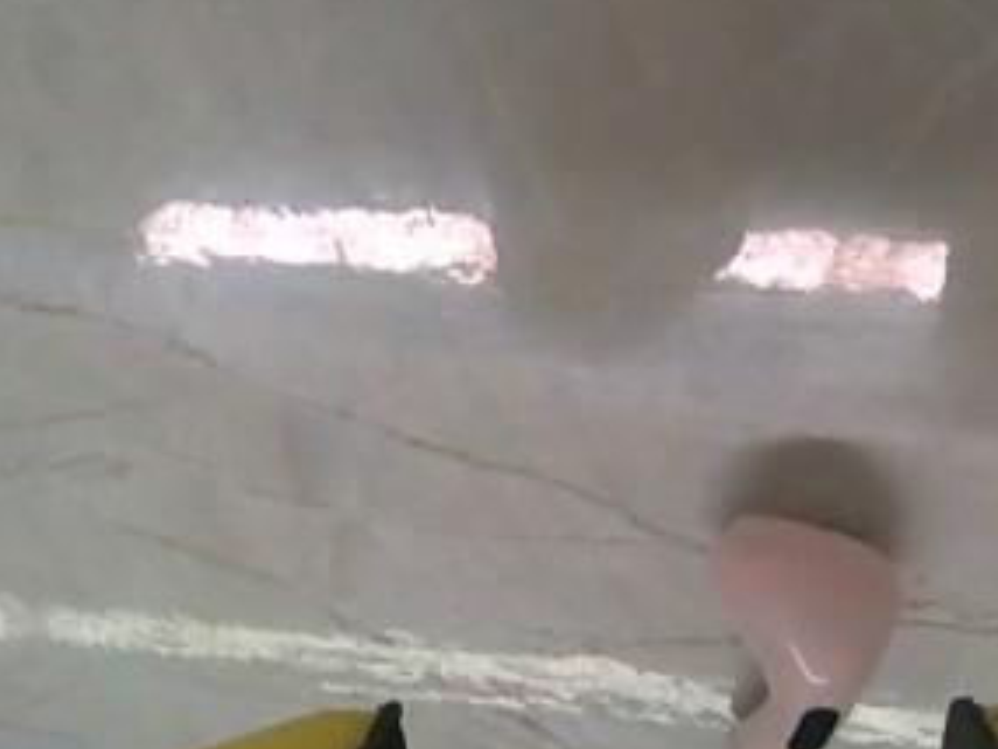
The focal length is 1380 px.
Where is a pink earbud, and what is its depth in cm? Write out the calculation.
Pixel: (810, 596)
Opposite edges: (800, 521), (820, 748)
Apparent size = √((820 − 800)² + (748 − 521)²) = 228 px
Actual size ≈ 1.9 cm
Distance = focal length × actual size ÷ apparent size = 1380 × 1.9 ÷ 228 = 11.5 cm
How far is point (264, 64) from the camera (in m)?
0.108
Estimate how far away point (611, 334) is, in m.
0.114
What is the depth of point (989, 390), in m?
0.110
